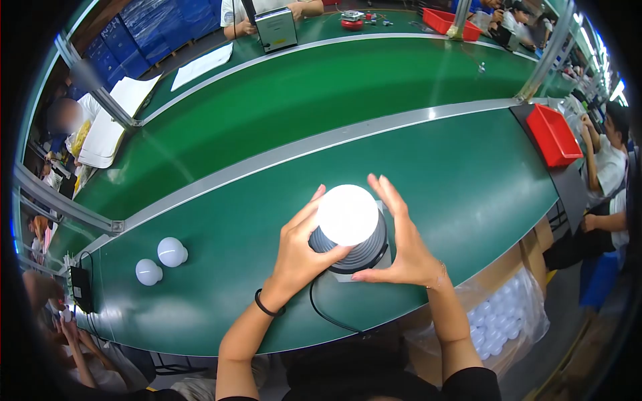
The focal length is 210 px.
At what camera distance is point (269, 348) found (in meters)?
0.29

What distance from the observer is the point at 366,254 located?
0.25 m

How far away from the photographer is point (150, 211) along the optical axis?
375 millimetres

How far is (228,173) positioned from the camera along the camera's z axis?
0.39 m

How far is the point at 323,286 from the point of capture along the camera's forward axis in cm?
33.9

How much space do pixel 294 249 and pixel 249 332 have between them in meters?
0.15

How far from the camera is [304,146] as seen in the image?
405 mm

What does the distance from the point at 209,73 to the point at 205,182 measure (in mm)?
514

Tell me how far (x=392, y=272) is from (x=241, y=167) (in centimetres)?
33.7

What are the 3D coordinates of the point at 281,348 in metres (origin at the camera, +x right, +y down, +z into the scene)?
(-0.084, 0.263, 0.289)

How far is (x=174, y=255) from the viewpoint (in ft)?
1.00

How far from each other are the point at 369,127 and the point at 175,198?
0.47 metres

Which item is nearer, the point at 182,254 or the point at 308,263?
the point at 308,263

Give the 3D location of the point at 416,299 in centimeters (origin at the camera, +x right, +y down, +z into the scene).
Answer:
(15.6, 17.7, 31.0)

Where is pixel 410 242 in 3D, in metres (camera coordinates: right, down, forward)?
(0.094, 0.049, 0.220)

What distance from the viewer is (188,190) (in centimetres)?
38.5

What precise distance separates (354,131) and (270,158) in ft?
0.61

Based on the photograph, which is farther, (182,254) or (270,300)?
(182,254)

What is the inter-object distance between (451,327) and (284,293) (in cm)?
26.1

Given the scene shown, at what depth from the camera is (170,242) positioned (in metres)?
0.31
